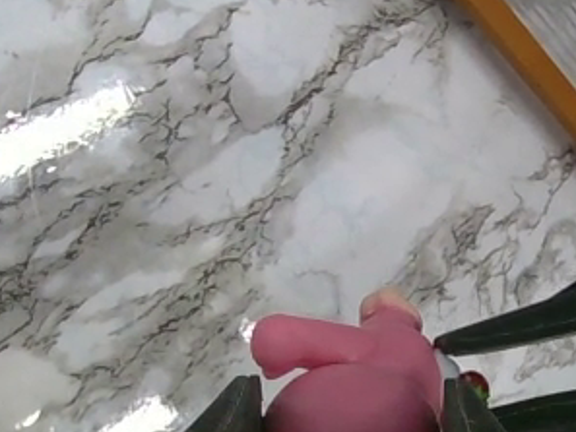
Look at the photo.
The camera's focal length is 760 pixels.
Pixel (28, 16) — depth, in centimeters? 29.6 centimeters.
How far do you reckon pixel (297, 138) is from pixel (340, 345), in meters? 0.214 meters.
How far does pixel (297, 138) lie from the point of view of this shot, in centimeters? 35.7 centimeters.
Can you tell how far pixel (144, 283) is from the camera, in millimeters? 304 millimeters.
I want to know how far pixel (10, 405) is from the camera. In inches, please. 10.6 inches.
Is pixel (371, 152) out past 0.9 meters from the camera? No.
